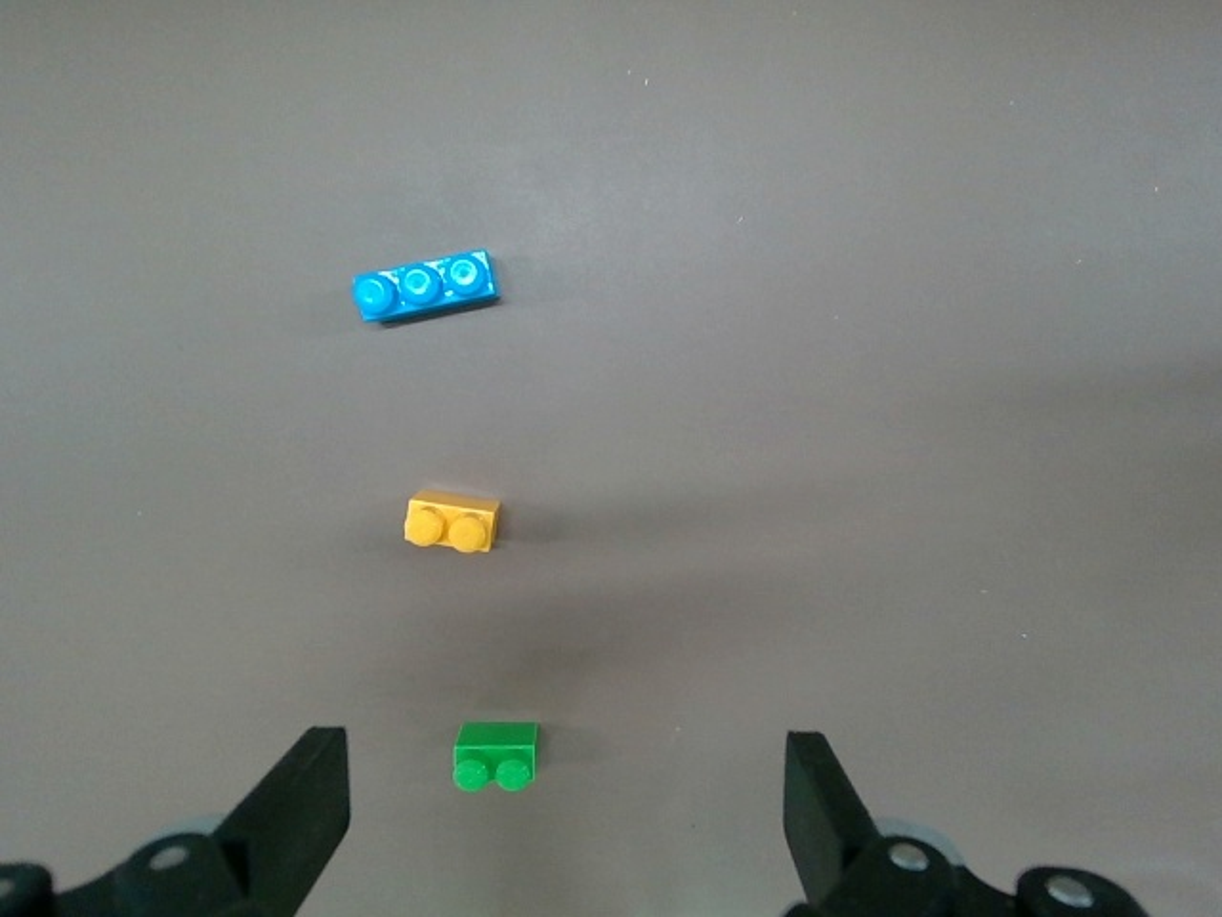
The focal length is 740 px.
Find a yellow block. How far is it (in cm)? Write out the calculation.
Pixel: (451, 520)
Edges: (408, 515), (495, 527)
Apparent span = √((495 - 408)² + (527 - 515)²) = 88 px
Actual span ≈ 6.3 cm
Depth = focal length × actual span / apparent span = 740 × 6.3 / 88 = 53.0 cm
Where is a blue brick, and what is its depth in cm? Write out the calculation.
Pixel: (455, 281)
Edges: (355, 303), (494, 273)
Apparent span = √((494 - 355)² + (303 - 273)²) = 142 px
Actual span ≈ 9.6 cm
Depth = focal length × actual span / apparent span = 740 × 9.6 / 142 = 50.0 cm
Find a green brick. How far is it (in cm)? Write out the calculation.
Pixel: (499, 753)
Edges: (453, 757), (535, 757)
Apparent span = 535 - 453 = 82 px
Actual span ≈ 6.4 cm
Depth = focal length × actual span / apparent span = 740 × 6.4 / 82 = 57.8 cm
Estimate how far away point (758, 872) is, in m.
0.649
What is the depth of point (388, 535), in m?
0.580
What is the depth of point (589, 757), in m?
0.622
